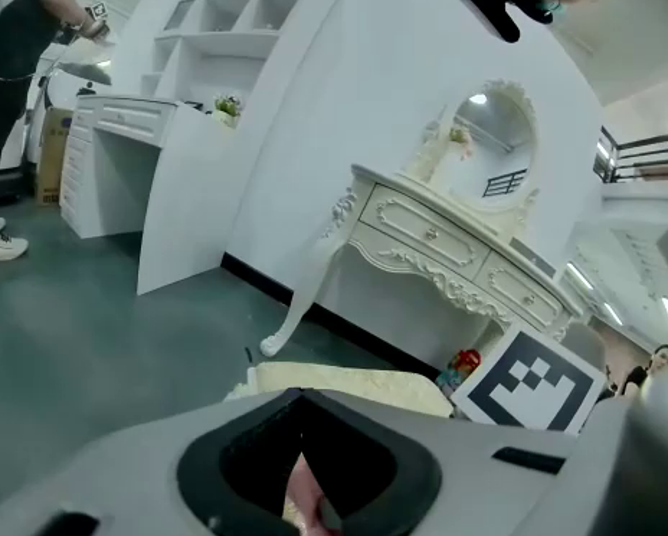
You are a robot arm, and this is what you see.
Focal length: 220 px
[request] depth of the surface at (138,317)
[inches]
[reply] about 23.6 inches
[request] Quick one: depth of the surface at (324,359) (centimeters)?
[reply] about 95.8 centimeters
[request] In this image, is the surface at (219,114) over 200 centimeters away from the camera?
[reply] nope
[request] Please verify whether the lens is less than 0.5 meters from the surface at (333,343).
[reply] nope
